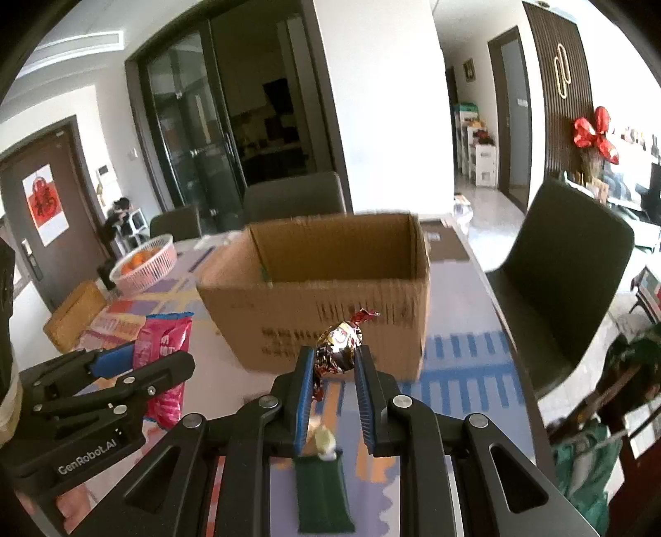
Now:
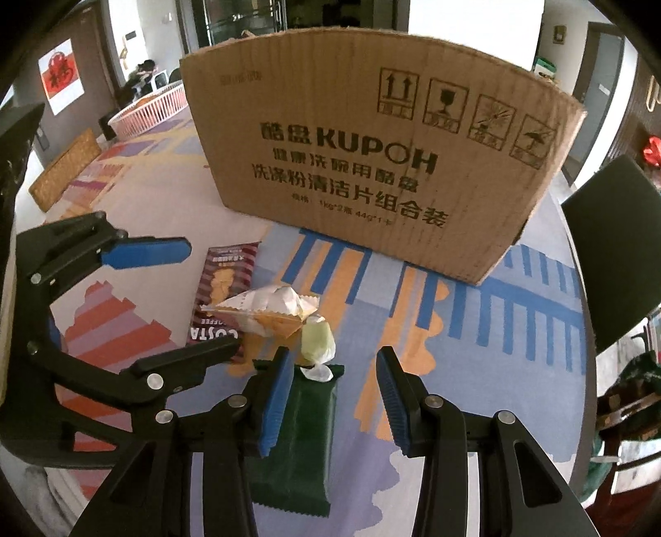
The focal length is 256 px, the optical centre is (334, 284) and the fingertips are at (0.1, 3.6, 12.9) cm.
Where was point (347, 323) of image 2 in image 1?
[340, 426]
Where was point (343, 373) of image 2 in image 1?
[342, 452]
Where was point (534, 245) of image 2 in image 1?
[463, 330]
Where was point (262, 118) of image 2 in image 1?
[260, 325]
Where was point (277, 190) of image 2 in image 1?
[279, 359]
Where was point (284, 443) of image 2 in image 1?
[319, 497]
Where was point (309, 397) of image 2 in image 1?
[327, 472]
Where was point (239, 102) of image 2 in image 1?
[244, 317]
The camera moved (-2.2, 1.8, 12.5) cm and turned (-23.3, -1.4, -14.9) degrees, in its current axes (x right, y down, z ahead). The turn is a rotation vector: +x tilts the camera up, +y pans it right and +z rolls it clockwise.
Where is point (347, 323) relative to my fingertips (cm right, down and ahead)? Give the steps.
Same point in image 1: (340, 426)
Lens distortion: too large to triangulate
Estimated depth ~ 16.3 cm
Right of the camera = (x - centre x) * depth / focal length = (347 - 334) * 16.3 / 256 = 0.8 cm
Down from the camera = (y - centre y) * depth / focal length = (323 - 284) * 16.3 / 256 = 2.5 cm
From the fingertips = (right, down, depth) - fingertips = (0.8, 2.5, 16.3) - (0.1, 3.6, 12.9) = (0.7, -1.1, 3.4) cm
Between the fingers? no
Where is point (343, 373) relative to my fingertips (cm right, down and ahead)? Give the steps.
Same point in image 1: (342, 452)
Lens distortion: too large to triangulate
Estimated depth ~ 13.7 cm
Right of the camera ~ 0.5 cm
Down from the camera ~ 5.0 cm
From the fingertips = (right, down, depth) - fingertips = (0.5, 5.0, 13.7) - (0.1, 3.6, 12.9) = (0.4, 1.4, 0.8) cm
Between the fingers? maybe
